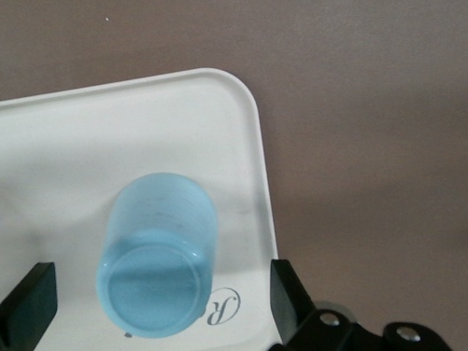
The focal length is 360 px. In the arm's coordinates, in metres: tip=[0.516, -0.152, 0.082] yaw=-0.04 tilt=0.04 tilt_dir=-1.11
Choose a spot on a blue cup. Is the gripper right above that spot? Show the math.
Blue cup: at (160, 256)
Spot straight below the gripper: (165, 267)
Error right in the image: about -0.002 m
Error up in the image: about 0.005 m
Image right, in the arm's axes = (cos(yaw), sin(yaw)) = (cos(-0.04), sin(-0.04)) = (0.999, -0.040)
Image up, in the arm's axes = (-sin(yaw), cos(yaw)) = (0.040, 0.999)
Move = error right * image right + error up * image up = -0.002 * (0.999, -0.040) + 0.005 * (0.040, 0.999) = (-0.002, 0.005) m
New position = tip + move = (0.516, -0.152) + (-0.002, 0.005) = (0.514, -0.147) m
Distance to move = sqrt((-0.002)^2 + 0.005^2) = 0.005 m
Lined up (within 0.02 m)? 0.005 < 0.02, so yes
